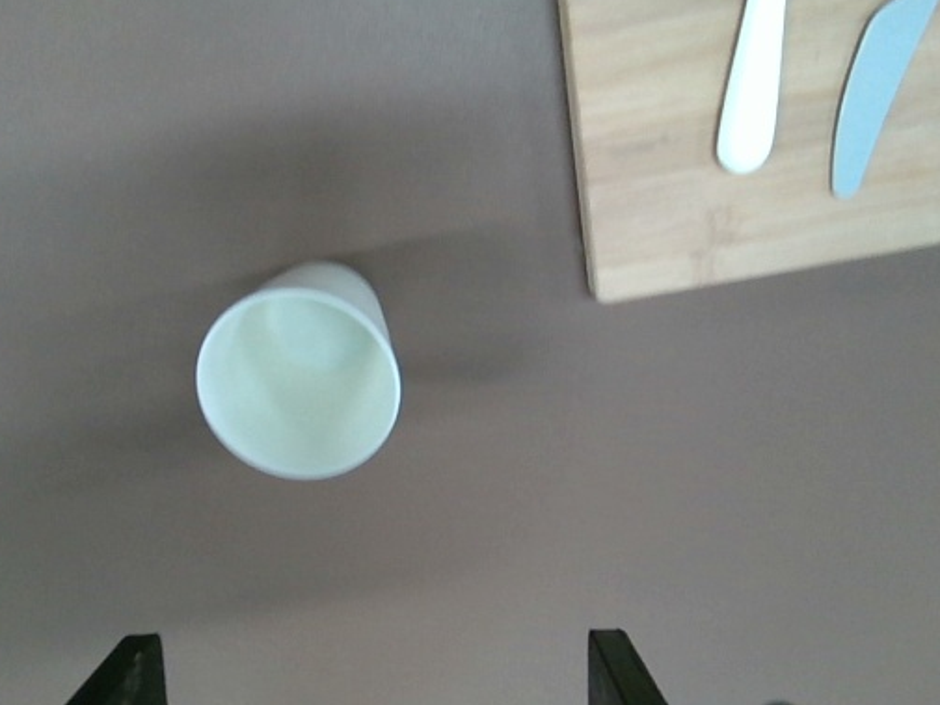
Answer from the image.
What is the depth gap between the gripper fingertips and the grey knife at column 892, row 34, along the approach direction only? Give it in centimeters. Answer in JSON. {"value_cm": 13.8}
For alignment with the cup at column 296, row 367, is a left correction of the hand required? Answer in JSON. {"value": true}
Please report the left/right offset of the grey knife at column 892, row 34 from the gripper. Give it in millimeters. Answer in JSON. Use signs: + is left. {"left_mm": -198}
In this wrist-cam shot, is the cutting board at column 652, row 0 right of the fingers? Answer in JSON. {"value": true}
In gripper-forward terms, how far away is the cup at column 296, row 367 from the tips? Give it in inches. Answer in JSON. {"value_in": 7.1}
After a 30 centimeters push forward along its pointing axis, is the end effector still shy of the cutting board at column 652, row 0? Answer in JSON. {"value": false}
